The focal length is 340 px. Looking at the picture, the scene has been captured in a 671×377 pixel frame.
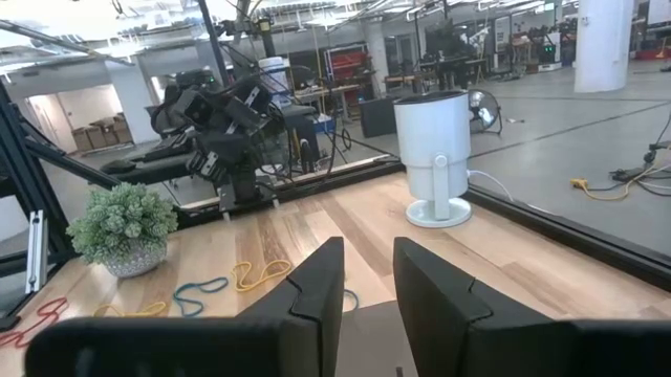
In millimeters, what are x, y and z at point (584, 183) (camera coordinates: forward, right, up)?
(2535, 1861, 56)

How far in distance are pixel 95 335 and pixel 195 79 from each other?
639mm

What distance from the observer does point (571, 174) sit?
2747 mm

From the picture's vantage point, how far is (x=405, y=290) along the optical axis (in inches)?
3.61

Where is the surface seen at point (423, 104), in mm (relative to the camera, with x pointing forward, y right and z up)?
(458, 116, 117)

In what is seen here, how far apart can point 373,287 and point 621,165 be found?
10.609 feet

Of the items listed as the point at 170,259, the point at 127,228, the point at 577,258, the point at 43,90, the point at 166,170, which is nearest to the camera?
the point at 577,258

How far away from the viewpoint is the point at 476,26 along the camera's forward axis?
397.8cm

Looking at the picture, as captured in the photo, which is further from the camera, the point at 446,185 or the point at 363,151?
the point at 363,151

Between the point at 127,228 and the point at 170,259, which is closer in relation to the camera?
the point at 127,228

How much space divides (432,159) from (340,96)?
12.458 feet

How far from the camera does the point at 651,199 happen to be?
7.182ft

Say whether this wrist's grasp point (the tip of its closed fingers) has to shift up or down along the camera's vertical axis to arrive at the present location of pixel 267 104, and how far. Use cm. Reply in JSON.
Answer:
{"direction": "up", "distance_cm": 17.1}

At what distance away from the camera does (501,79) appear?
163.69 inches

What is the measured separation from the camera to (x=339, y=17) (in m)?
3.87

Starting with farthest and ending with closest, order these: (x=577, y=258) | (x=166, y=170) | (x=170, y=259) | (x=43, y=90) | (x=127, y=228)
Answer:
(x=43, y=90) > (x=166, y=170) > (x=170, y=259) > (x=127, y=228) > (x=577, y=258)

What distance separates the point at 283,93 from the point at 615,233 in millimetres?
2000

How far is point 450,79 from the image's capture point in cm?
412.1

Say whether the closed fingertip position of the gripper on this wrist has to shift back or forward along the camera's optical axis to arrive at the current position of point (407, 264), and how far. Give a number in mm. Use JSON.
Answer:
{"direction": "back", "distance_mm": 20}

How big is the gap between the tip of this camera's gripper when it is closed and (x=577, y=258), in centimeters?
39.9

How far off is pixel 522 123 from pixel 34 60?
5.39m

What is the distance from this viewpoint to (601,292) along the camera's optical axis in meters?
0.34

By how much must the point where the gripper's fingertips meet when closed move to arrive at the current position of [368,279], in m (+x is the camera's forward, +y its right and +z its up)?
(0.321, 0.029, -0.093)

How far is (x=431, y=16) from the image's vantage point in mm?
3926

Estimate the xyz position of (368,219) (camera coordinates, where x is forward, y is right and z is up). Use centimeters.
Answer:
(59.6, 5.5, -4.9)

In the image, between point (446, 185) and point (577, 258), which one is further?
point (446, 185)

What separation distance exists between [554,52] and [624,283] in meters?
4.79
